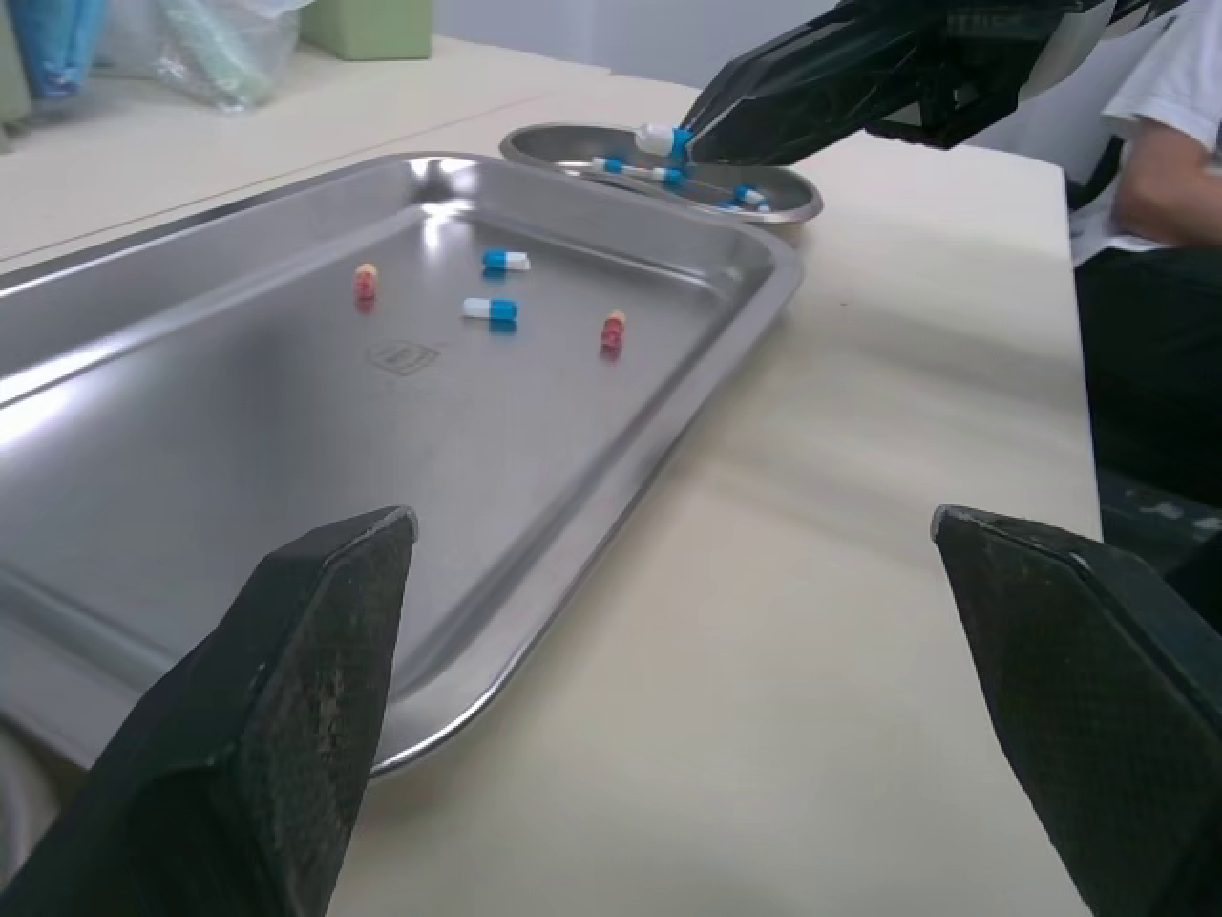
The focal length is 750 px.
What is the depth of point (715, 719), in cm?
15.8
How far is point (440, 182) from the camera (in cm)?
36.8
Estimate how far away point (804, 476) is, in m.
0.231
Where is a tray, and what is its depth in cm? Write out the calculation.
Position in the image: (566, 148)
Endpoints: (511, 133), (821, 210)
Size in pixels = √((821 - 511)² + (210 - 133)²) = 319 px
Actual size ≈ 17.7 cm
Distance = focal length · actual size / size in pixels = 750 · 17.7 / 319 = 41.6 cm
